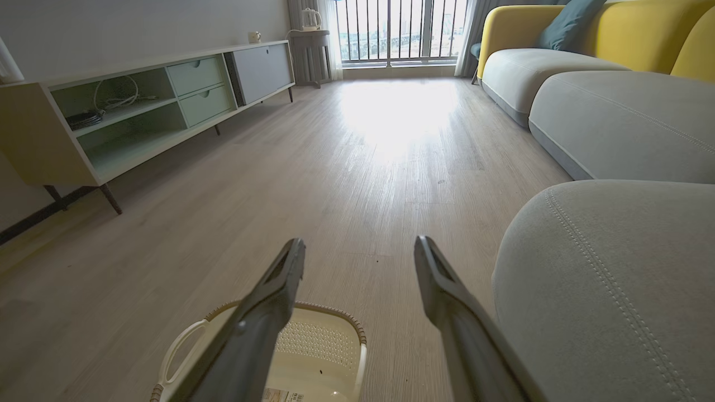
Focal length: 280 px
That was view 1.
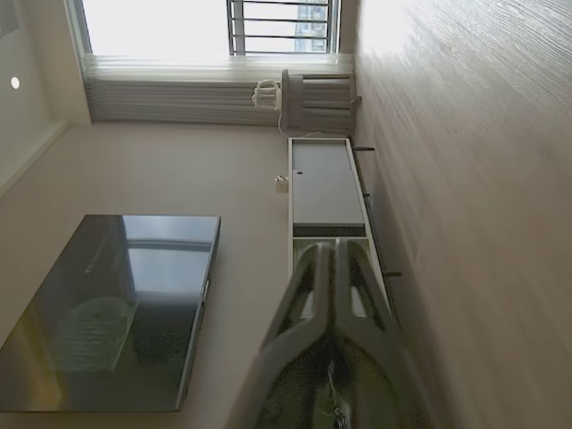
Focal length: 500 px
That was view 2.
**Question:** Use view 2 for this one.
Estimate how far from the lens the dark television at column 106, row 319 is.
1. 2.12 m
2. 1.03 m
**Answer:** 1. 2.12 m

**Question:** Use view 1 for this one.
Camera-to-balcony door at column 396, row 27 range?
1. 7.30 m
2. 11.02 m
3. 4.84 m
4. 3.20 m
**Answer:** 4. 3.20 m

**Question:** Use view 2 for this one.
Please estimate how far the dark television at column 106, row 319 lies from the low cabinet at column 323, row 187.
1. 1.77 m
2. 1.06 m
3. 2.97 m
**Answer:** 2. 1.06 m

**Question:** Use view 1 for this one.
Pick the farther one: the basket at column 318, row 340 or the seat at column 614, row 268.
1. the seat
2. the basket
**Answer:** 2. the basket

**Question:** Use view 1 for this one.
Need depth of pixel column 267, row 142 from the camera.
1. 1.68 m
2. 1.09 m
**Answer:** 1. 1.68 m

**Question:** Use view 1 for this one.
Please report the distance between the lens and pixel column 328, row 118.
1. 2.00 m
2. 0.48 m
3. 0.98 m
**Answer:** 1. 2.00 m

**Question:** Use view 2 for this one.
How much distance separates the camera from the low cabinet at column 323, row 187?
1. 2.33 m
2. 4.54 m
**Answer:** 1. 2.33 m

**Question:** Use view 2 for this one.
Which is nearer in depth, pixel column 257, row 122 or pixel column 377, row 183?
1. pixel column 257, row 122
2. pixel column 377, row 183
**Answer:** 2. pixel column 377, row 183

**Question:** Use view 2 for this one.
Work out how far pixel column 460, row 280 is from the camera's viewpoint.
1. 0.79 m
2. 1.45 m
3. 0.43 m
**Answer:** 2. 1.45 m

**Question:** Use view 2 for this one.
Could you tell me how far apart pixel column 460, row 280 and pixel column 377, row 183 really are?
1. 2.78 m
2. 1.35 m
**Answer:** 2. 1.35 m

